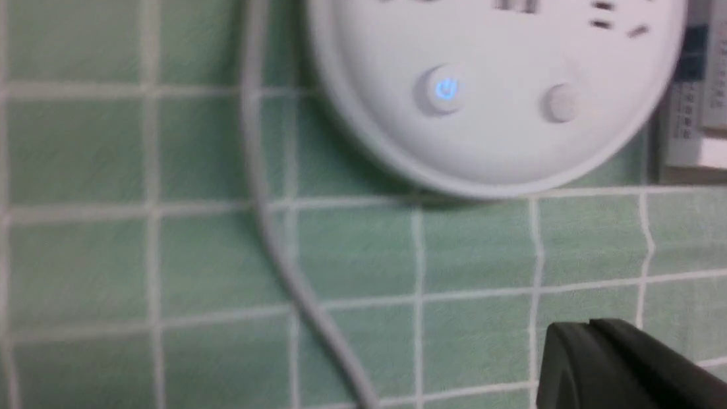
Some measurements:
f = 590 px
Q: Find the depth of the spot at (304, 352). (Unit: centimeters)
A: I'd estimate 22.3 centimeters.
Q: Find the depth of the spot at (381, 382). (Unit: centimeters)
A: Somewhere near 23.0 centimeters.
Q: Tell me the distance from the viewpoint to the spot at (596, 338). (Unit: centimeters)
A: Roughly 10.7 centimeters from the viewpoint.
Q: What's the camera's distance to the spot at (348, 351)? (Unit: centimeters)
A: Roughly 22.6 centimeters from the viewpoint.
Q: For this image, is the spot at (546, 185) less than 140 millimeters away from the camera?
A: no
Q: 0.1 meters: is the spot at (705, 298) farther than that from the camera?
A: yes
